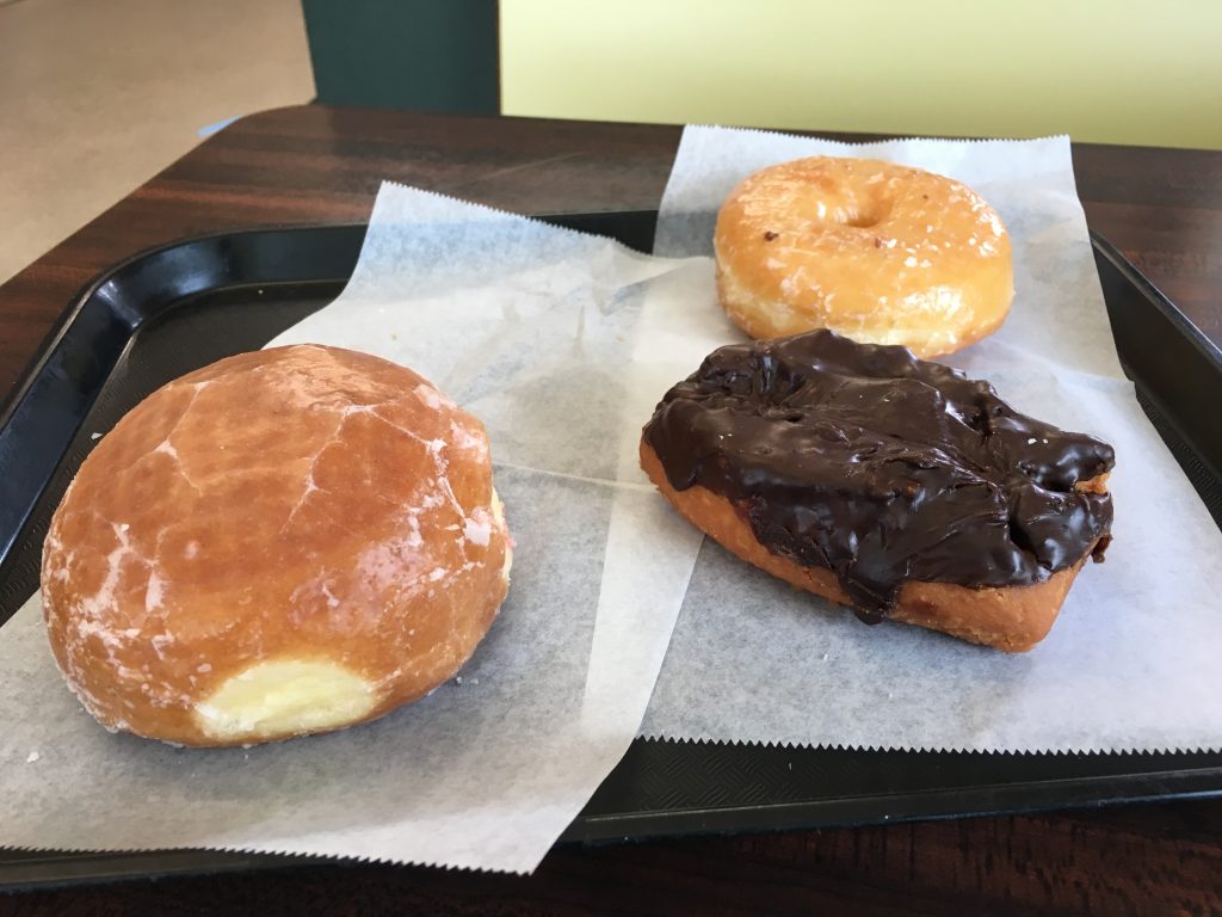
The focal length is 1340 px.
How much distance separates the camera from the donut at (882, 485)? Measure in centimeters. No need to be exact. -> Its depth is about 29 cm.
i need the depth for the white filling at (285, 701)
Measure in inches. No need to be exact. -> 11 in or so.
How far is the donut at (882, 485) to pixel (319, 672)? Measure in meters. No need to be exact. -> The distance is about 0.12 m.
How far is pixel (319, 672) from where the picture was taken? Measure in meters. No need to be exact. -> Somewhere near 0.27 m.
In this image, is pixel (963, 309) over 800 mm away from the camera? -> no
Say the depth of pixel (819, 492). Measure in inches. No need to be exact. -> About 11 in from the camera.
